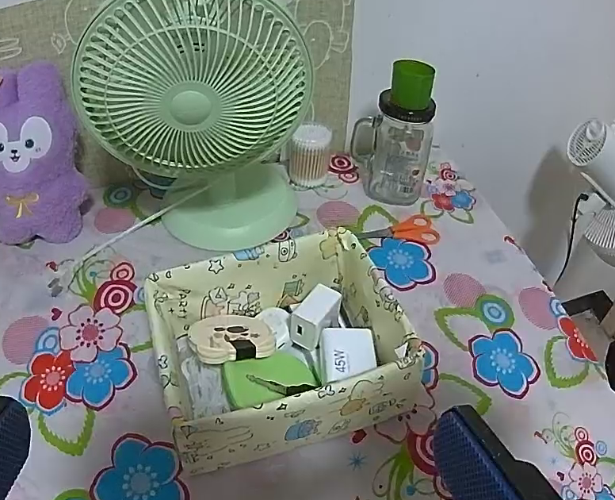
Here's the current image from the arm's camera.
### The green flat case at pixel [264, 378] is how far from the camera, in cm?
~39.3 centimetres

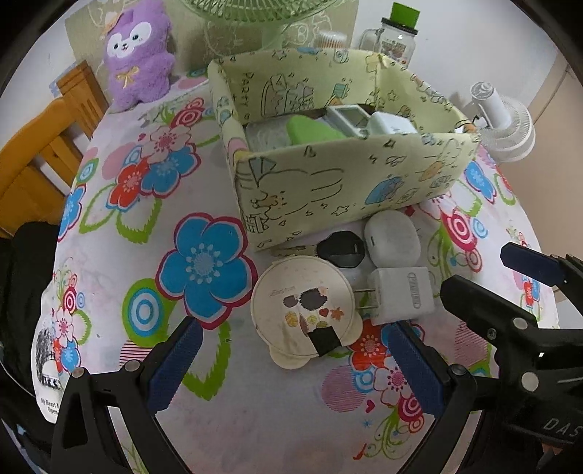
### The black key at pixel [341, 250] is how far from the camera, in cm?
~17.3 centimetres

